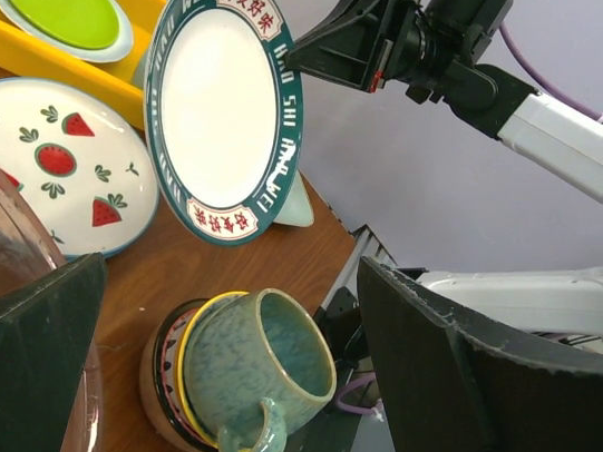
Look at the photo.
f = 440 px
the fruit plate at x=69, y=153 distance along gripper axis	10 inches.
the fruit plate at x=69, y=153 offset left or right	7 inches left.
